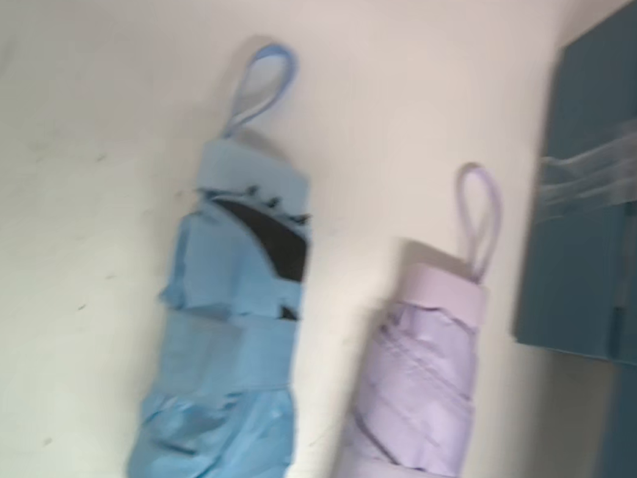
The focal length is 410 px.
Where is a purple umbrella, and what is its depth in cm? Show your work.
Position in the image: (406, 434)
Edges: (368, 356), (474, 380)
Apparent span = √((474 - 368)² + (380 - 356)²) = 109 px
Physical span ≈ 6.4 cm
Distance = focal length × physical span / apparent span = 410 × 6.4 / 109 = 24.1 cm
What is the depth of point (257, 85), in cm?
22.7
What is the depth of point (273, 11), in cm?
23.0
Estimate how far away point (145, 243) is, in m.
0.206
